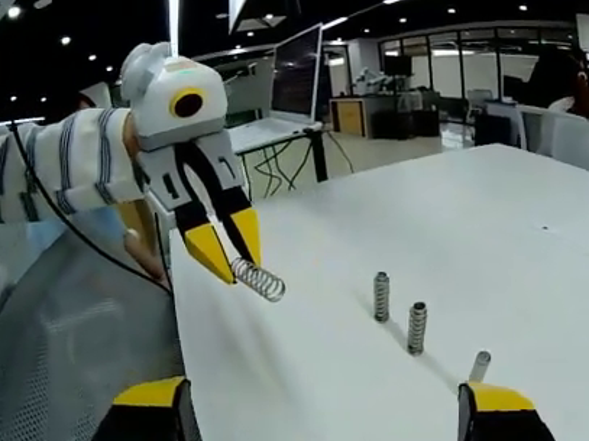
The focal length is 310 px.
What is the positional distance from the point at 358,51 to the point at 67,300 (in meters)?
6.548

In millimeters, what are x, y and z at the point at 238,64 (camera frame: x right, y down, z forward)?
(-1145, -3092, 5438)

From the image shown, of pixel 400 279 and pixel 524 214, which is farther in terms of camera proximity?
pixel 524 214

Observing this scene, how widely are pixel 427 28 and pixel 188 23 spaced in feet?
14.472

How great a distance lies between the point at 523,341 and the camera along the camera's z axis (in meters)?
0.228

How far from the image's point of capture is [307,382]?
0.252 m

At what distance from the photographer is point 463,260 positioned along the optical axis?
0.375 m

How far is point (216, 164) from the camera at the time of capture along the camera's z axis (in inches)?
9.77

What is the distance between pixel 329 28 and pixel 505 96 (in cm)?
356.3

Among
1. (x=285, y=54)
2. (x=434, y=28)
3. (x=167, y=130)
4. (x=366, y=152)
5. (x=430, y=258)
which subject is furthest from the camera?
(x=434, y=28)

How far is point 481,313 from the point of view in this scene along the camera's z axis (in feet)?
0.925

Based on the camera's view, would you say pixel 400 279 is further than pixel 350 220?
No

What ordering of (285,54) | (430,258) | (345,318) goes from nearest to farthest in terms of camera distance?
1. (345,318)
2. (430,258)
3. (285,54)

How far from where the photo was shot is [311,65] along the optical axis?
2.098 feet

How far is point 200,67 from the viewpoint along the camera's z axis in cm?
20.6

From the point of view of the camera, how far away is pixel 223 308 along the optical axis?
37.4 centimetres

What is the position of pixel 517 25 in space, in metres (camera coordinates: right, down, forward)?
(3.799, -3.686, 3.551)

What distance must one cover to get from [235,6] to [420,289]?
0.911m

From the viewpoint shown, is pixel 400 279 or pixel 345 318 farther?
pixel 400 279

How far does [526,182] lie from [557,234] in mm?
286

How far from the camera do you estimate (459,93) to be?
4912 mm

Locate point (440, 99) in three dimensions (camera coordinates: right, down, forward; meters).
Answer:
(2.563, -2.268, 4.797)

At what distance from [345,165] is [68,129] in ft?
11.571
